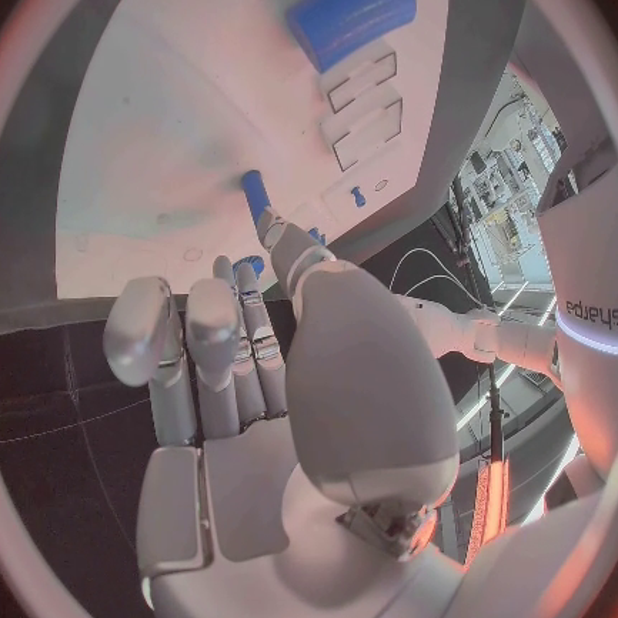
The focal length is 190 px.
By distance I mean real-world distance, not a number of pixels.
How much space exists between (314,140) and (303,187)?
54 millimetres

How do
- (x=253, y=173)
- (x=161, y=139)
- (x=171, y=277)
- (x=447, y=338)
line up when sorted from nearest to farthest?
1. (x=161, y=139)
2. (x=253, y=173)
3. (x=171, y=277)
4. (x=447, y=338)

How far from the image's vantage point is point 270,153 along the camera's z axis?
0.138 metres

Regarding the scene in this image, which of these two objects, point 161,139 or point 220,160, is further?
point 220,160

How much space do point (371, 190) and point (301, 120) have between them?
0.570 feet

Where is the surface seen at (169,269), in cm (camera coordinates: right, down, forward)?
(-16.8, -3.8, 19.4)

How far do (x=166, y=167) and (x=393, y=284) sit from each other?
30.08 inches

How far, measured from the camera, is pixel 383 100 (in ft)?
0.367

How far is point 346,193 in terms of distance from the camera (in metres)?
0.240

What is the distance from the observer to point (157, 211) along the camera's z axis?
4.83 inches

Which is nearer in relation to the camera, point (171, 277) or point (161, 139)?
point (161, 139)

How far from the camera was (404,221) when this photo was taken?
1.713 ft

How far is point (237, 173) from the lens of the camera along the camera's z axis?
0.139 meters

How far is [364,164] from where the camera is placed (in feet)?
0.649

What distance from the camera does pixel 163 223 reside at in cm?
13.6

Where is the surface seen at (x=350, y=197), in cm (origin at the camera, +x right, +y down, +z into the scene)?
(6.0, -12.7, 25.4)

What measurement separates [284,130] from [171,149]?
0.273ft

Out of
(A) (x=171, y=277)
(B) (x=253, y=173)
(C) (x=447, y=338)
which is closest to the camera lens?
(B) (x=253, y=173)

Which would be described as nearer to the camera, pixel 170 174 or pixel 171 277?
pixel 170 174

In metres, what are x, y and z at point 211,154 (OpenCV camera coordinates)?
(-0.070, -0.089, 0.111)

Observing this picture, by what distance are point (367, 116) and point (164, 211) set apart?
0.180 meters

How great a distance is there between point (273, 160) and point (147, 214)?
4.48 inches

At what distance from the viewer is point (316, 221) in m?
0.273
